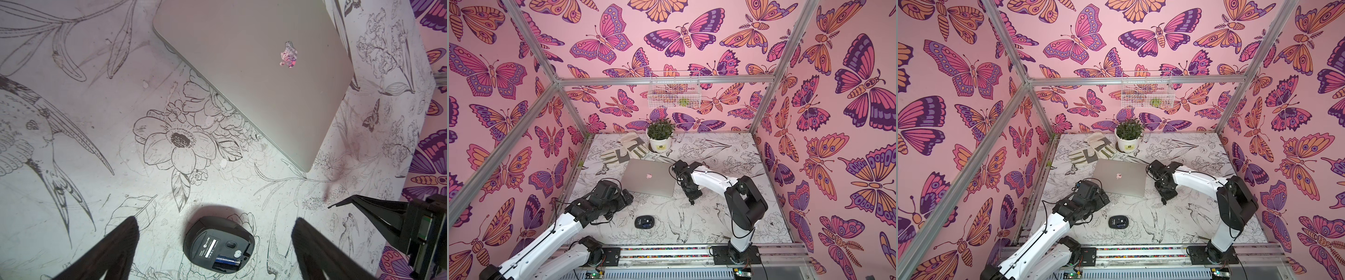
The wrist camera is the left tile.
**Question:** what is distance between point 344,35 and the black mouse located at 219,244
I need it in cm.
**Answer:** About 40.5 centimetres.

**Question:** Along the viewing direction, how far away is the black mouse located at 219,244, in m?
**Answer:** About 0.191 metres.

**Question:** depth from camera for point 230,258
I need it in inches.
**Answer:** About 7.9 inches.

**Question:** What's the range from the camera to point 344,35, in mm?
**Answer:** About 301 millimetres.

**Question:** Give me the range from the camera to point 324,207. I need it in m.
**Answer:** About 0.339 metres.

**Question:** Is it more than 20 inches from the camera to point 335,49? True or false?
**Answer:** False.

